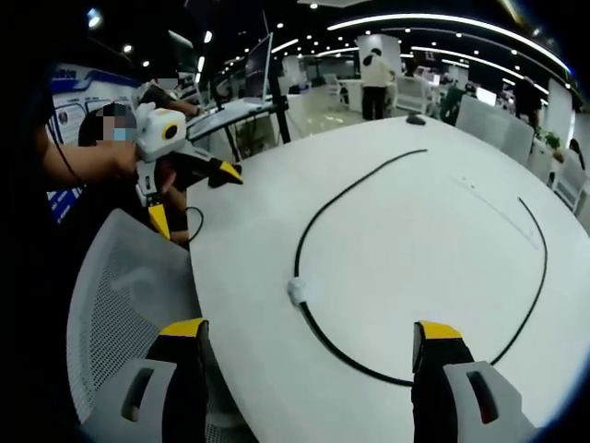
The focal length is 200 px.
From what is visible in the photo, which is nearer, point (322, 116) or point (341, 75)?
point (322, 116)

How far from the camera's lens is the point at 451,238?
0.25 meters

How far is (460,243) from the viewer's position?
9.55 inches

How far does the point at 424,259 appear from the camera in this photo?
0.782 ft

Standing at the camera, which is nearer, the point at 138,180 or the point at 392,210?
the point at 138,180

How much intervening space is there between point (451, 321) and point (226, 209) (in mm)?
435

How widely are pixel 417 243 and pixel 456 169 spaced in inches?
13.24

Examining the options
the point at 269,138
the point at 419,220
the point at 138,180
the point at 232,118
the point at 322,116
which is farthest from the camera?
the point at 322,116

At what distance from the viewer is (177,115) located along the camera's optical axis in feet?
0.64

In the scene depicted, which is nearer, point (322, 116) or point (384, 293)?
point (384, 293)

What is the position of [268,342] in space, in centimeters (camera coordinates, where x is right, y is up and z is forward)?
(-4.0, -13.0, 19.4)

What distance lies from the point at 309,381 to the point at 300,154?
0.52 meters

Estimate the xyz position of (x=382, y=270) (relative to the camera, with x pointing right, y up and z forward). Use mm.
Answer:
(104, -55, 240)

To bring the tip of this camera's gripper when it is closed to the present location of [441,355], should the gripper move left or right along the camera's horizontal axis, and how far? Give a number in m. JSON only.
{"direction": "right", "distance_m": 0.060}

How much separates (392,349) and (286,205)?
0.965 ft

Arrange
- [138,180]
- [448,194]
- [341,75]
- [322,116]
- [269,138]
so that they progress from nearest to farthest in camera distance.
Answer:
[138,180] → [448,194] → [269,138] → [322,116] → [341,75]

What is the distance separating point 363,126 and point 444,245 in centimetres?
59.1

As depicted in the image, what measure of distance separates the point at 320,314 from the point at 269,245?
0.14 metres

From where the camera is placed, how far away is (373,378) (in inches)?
5.83

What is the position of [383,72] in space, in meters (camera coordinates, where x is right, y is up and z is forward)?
(1.268, 2.474, 2.143)

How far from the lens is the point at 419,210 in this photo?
30.6 centimetres

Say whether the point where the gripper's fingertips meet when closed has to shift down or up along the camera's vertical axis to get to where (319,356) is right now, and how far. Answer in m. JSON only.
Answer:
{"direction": "down", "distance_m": 0.075}

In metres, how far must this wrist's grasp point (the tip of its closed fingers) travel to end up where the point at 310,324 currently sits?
0.09

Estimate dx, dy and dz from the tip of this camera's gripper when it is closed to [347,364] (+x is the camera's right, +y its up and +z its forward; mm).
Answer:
(42, -80, 41)

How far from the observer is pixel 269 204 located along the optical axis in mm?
377

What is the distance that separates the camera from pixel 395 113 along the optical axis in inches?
93.25

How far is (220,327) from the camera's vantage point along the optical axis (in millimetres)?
212
